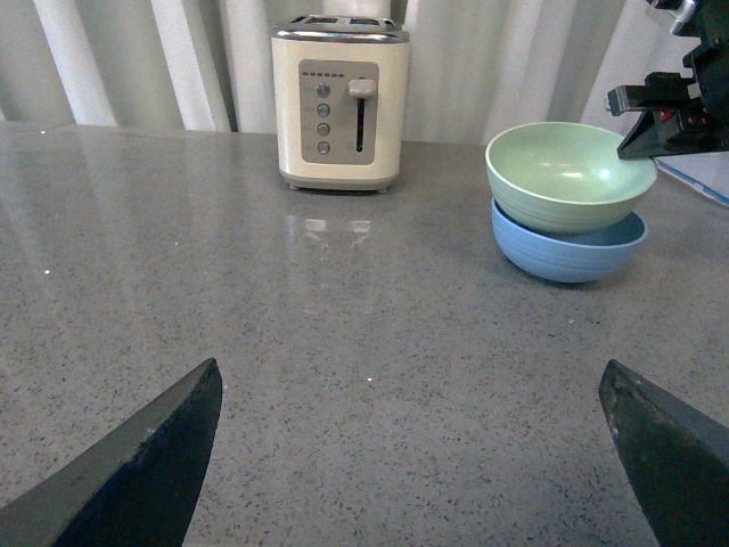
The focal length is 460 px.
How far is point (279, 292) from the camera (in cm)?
38.2
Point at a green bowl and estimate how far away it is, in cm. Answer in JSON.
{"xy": [560, 179], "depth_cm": 45.3}
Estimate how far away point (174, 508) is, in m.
0.081
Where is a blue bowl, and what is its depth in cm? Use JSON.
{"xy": [565, 259], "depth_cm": 36.2}
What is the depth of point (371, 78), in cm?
47.3
